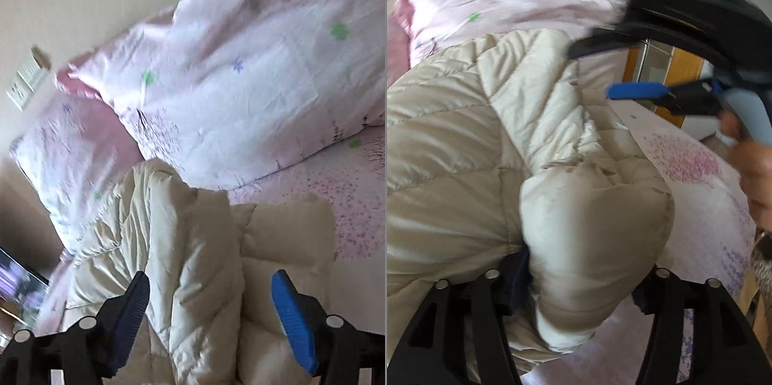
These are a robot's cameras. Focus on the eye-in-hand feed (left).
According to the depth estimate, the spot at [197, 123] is three hundred forty-six millimetres from the camera.
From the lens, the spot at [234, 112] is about three hundred ten millimetres away.
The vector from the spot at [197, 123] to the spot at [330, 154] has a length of two hundred eight millimetres.
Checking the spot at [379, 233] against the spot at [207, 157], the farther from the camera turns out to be the spot at [207, 157].
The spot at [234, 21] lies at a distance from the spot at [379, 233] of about two hundred eighty millimetres.
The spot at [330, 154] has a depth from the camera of three hundred twenty-six millimetres.
